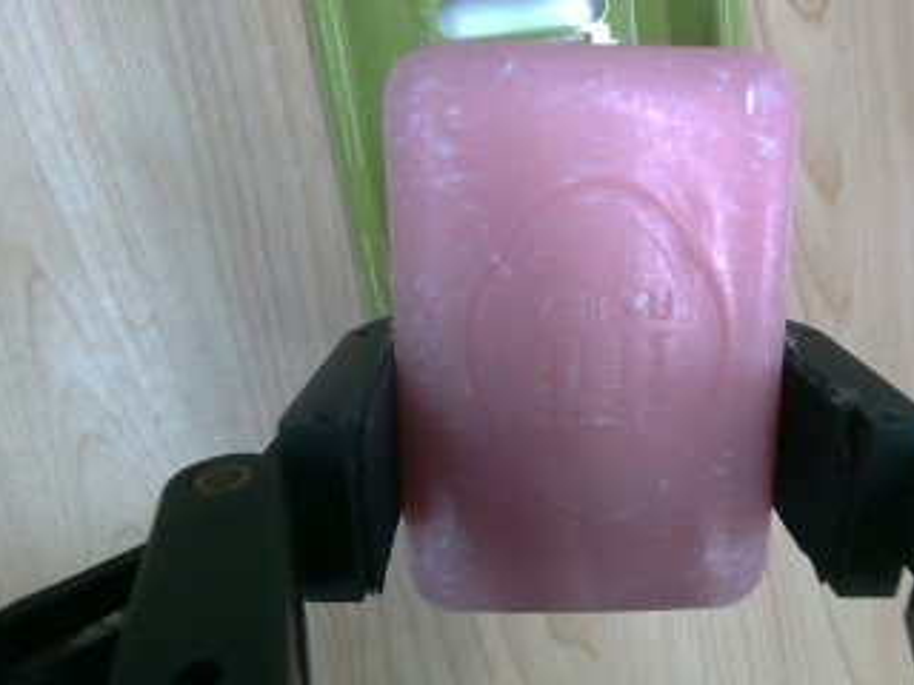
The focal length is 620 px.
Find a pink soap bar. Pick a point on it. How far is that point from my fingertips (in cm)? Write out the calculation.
Where the fingertips would meet: at (593, 378), depth ≈ 11.2 cm
Pink soap bar: at (589, 164), depth ≈ 6.4 cm
Ahead = object depth - fingertip depth = 6.4 - 11.2 = -4.8 cm
Right of the fingertips ≈ -0.4 cm
Down from the fingertips ≈ -2.5 cm
Total distance = √(ahead² + right² + down²) = √((-4.8)² + (-0.4)² + (-2.5)²) = 5.4 cm
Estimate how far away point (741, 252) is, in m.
0.07
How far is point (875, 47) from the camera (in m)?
0.17
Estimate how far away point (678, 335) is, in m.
0.07
